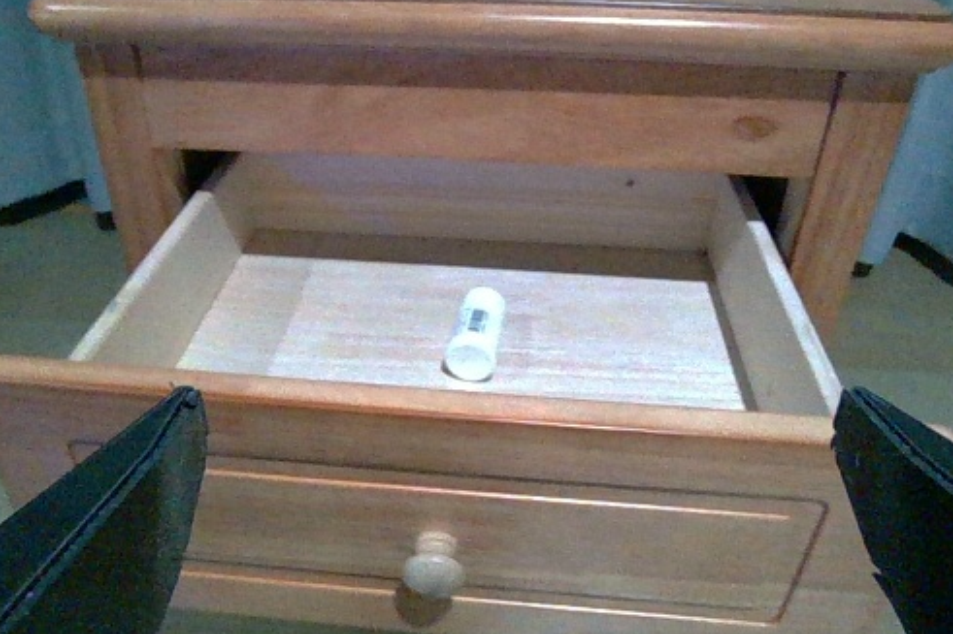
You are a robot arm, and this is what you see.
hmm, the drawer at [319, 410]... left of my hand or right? left
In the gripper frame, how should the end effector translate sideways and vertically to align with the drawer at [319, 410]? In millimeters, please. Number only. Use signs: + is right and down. -58, 126
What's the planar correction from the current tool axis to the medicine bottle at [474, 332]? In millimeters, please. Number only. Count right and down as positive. 4, 217
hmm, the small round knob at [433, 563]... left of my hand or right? left
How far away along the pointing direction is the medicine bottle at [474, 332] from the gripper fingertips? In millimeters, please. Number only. 310
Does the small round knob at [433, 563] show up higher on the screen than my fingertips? no
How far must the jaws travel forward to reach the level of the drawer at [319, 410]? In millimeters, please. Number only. 140
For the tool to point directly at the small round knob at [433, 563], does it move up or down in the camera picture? down
